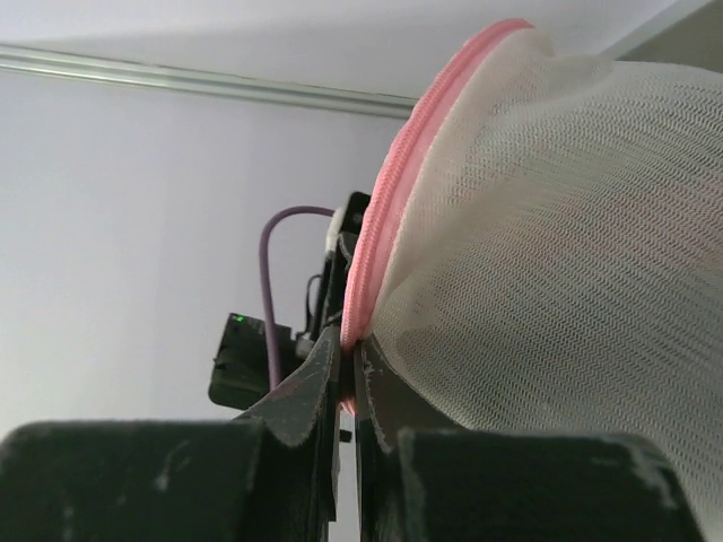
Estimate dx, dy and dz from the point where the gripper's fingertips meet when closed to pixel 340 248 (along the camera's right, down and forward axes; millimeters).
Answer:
(-11, -38, 164)

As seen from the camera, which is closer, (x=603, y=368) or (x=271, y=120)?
(x=603, y=368)

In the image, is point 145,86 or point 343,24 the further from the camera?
point 145,86

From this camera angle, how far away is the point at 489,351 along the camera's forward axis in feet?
0.402

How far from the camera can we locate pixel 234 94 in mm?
751

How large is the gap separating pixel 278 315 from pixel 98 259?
31.3cm

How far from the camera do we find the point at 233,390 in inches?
13.30

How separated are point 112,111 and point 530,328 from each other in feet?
2.689

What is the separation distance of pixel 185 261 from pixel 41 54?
401 millimetres

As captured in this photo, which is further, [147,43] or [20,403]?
[20,403]

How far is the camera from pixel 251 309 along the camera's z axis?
772mm

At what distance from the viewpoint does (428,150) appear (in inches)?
4.70

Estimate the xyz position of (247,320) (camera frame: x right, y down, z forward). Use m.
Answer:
(-0.089, 0.035, 0.346)

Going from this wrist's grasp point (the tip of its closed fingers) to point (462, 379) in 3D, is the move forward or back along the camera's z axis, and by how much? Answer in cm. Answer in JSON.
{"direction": "back", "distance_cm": 2.4}

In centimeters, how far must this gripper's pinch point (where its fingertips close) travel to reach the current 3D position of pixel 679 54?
48.0

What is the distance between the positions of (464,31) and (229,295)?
541mm

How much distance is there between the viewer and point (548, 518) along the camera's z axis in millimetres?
30

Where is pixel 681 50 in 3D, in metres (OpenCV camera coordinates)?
(0.310, -0.218, 0.424)

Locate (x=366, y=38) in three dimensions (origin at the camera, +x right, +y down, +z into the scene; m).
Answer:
(0.007, -0.320, 0.596)

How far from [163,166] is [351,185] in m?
0.323

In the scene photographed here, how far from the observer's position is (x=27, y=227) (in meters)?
0.719

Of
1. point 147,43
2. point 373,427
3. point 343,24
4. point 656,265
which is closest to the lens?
point 373,427

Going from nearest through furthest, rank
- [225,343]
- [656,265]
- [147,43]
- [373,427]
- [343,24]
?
1. [373,427]
2. [656,265]
3. [225,343]
4. [343,24]
5. [147,43]

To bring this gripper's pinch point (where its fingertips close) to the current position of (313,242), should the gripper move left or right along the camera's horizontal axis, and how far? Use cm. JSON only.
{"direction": "left", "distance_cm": 8.1}

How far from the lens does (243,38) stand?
62.6cm

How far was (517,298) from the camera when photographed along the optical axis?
0.393ft
